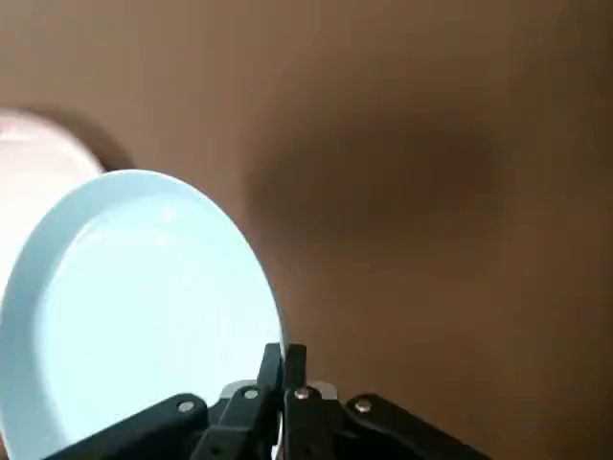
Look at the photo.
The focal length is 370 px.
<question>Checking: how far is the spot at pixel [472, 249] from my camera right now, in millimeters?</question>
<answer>approximately 354 mm</answer>
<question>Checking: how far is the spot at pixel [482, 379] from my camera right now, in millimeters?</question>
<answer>approximately 376 mm</answer>
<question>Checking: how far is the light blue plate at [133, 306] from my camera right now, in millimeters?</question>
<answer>approximately 191 mm</answer>
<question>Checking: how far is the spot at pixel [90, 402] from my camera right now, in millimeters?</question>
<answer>approximately 197 mm</answer>
